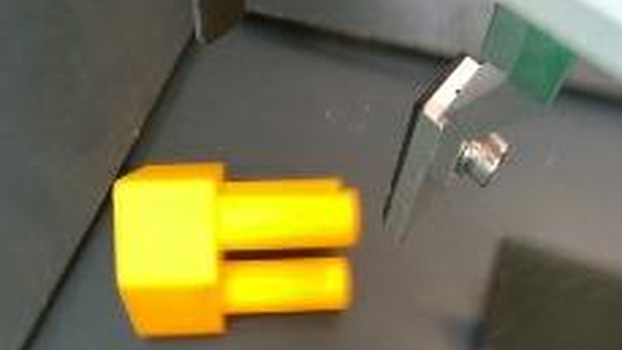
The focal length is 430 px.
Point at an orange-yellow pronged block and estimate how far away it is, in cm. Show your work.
Pixel: (177, 226)
Edge pixels: (118, 253), (354, 242)
Size in the image = sqrt((354 - 118)^2 + (253 - 242)^2) = 236 px
Actual size: about 9.9 cm
Distance from the camera = focal length * actual size / size in the image = 430 * 9.9 / 236 = 18.0 cm
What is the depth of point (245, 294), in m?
0.197
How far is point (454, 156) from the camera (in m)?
0.112
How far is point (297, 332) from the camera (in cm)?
21.0
